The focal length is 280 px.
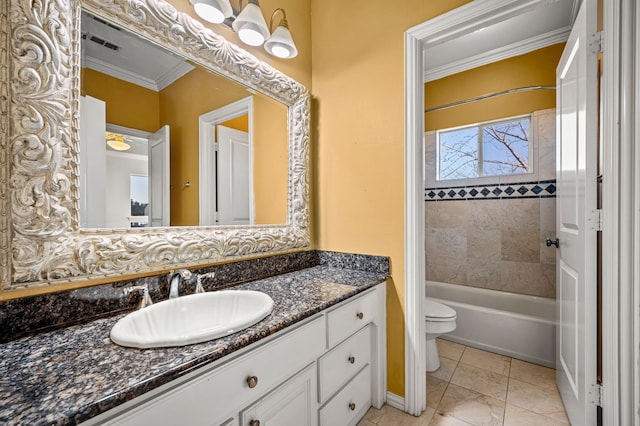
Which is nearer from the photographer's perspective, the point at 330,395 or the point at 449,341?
the point at 330,395

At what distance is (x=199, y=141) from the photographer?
4.24 ft

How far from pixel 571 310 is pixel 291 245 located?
150 cm

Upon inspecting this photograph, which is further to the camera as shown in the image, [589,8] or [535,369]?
[535,369]

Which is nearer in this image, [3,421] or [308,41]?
[3,421]

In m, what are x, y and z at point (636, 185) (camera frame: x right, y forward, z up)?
(1.17, 1.03, 0.10)

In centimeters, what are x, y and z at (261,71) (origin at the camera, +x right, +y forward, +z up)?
(-32, 150, 77)

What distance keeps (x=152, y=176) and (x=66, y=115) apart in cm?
34

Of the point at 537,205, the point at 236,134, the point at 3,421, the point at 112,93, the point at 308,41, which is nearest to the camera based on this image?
the point at 3,421

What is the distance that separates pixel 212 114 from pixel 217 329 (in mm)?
1023

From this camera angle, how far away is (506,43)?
2396 millimetres

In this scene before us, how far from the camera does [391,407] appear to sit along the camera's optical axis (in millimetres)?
1547

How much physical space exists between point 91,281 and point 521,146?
3114mm

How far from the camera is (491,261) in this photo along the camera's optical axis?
257 centimetres

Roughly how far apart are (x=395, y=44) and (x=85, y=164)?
158 centimetres

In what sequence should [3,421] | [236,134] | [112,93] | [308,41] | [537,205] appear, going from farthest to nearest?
1. [537,205]
2. [308,41]
3. [236,134]
4. [112,93]
5. [3,421]

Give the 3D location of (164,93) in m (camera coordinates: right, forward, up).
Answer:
(-0.66, 1.17, 0.51)

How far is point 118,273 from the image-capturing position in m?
0.99

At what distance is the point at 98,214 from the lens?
0.97 metres

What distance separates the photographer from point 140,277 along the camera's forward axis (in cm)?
106

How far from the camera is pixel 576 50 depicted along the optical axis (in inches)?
53.2

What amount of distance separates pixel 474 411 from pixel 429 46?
2035mm

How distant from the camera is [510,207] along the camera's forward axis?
8.16ft
